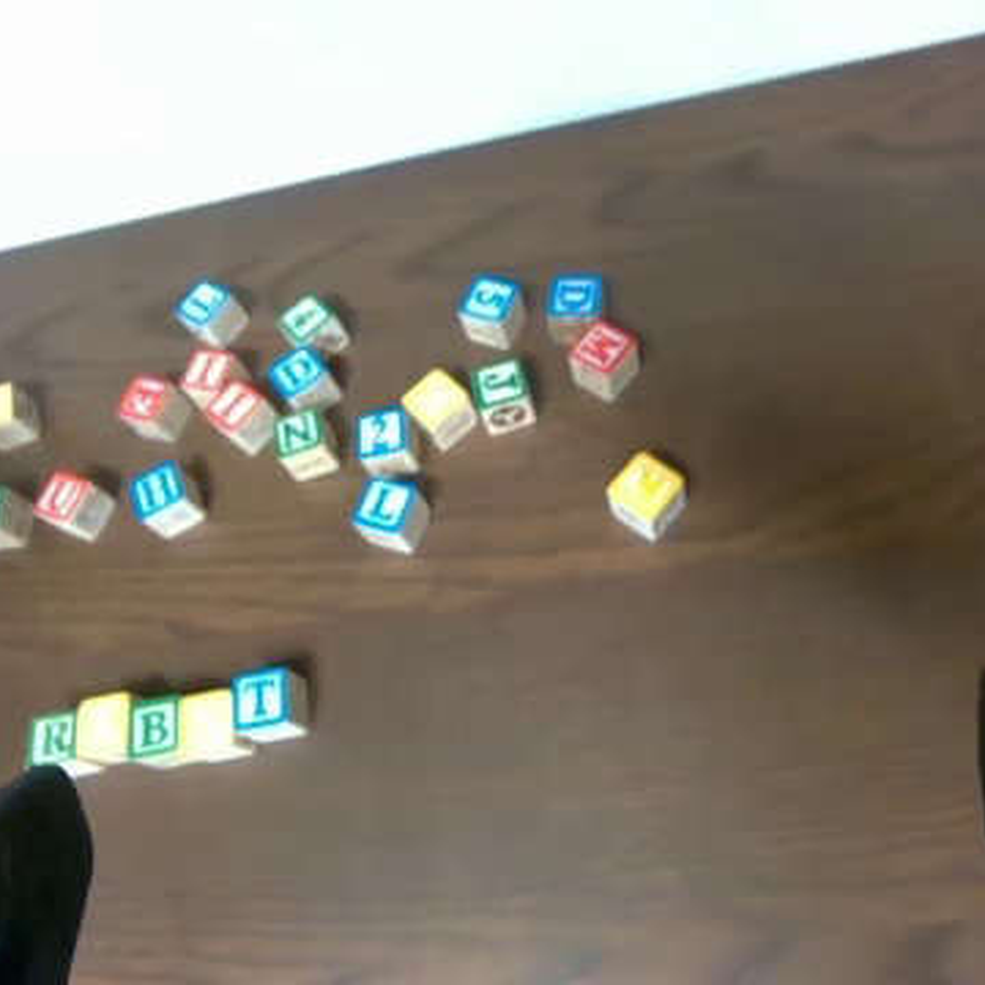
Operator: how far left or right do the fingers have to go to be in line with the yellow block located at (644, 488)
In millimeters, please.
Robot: Right by 70 mm
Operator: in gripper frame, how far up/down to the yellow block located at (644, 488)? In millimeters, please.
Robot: Down by 123 mm
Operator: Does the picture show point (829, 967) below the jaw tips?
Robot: Yes
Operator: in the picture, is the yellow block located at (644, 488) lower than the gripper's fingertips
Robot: No
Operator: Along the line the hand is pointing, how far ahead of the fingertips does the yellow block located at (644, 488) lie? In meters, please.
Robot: 0.355 m
